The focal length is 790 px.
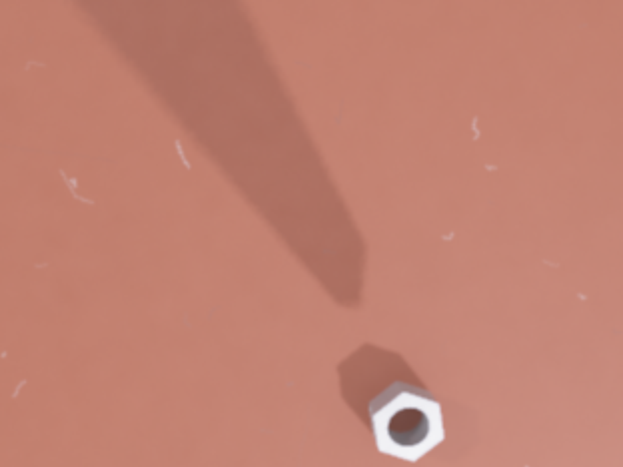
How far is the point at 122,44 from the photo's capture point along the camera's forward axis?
0.144 metres

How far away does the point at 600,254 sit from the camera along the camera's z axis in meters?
0.160

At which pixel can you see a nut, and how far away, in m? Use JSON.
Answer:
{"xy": [418, 434], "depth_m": 0.160}

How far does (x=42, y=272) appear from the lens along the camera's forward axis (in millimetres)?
150

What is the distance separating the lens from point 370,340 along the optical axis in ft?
0.521

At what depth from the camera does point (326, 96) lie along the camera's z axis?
0.149 meters

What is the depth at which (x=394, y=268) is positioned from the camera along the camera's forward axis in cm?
15.7
